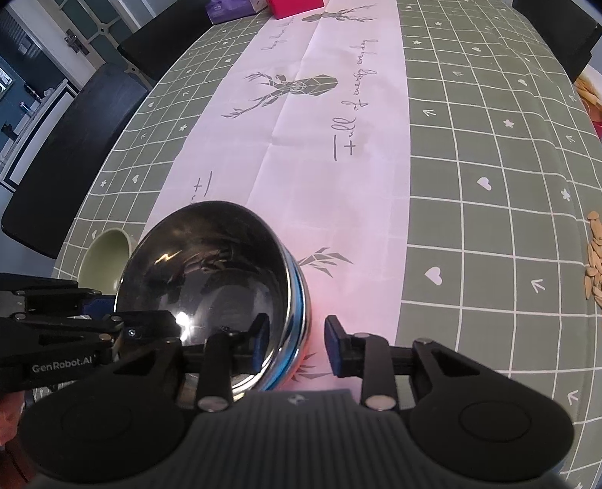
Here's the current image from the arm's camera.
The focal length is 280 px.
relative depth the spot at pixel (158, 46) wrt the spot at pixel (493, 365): 36.3 cm
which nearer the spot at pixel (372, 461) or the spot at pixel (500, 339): the spot at pixel (372, 461)
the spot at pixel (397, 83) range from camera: 30.2 cm
